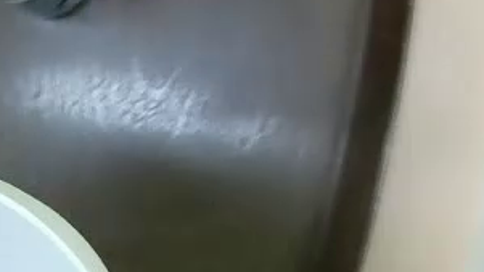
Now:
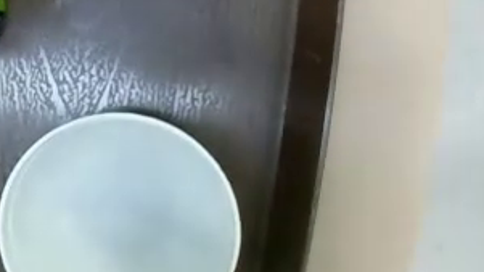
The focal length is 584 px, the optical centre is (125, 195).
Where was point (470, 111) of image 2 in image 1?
out of view
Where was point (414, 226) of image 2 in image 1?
[477, 216]
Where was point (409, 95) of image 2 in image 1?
[477, 86]
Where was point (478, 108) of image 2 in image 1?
out of view
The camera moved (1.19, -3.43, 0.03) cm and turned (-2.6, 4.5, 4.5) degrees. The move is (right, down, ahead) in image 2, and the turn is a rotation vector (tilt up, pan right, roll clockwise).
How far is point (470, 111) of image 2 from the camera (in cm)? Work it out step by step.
Match in image 1: out of view, so can't triangulate
Depth: about 117.9 cm
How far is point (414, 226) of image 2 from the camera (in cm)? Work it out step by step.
Match in image 1: (477, 216)
Lens distortion: too large to triangulate
Depth: about 30.8 cm
